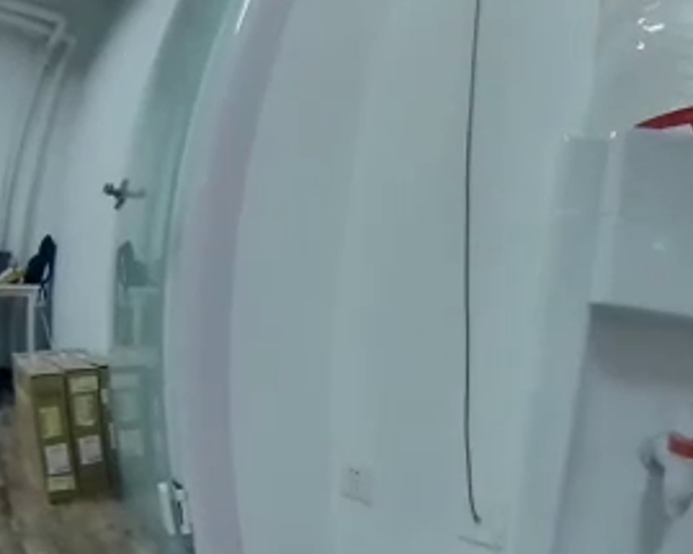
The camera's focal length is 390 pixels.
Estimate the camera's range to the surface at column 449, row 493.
around 57.9 cm

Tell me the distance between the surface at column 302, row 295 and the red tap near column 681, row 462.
around 67.4 cm

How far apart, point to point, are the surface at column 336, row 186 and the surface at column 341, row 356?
around 31.9 cm

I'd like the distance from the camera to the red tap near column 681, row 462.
around 12.4 cm

